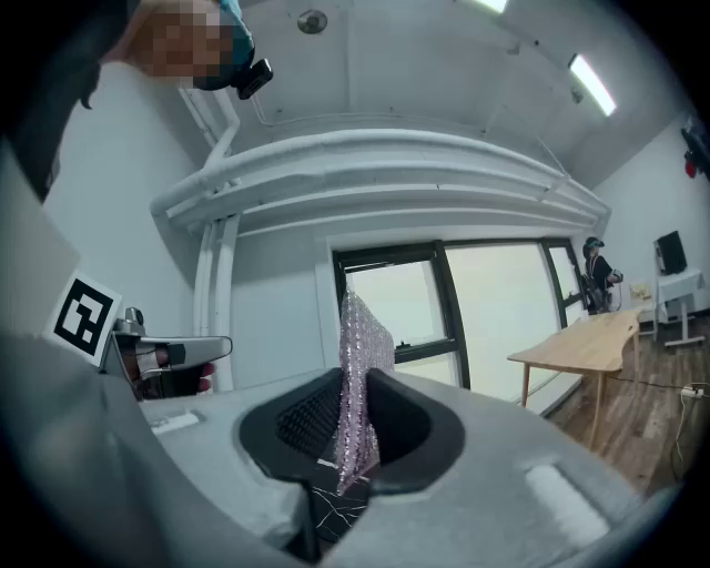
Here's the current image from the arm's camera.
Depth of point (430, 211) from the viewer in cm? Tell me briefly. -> It's 119.1 centimetres away.
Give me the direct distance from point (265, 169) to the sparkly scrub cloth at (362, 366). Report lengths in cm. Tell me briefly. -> Somewhere around 101.0 centimetres.
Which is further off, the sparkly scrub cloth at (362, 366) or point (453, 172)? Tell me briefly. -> Point (453, 172).
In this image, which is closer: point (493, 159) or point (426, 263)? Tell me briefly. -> Should be point (493, 159).
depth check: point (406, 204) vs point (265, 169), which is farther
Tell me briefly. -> It's point (406, 204).
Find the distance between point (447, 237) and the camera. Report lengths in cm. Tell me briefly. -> About 139.3 centimetres from the camera.
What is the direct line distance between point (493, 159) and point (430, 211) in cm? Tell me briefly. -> Best guess: 58.3 centimetres.
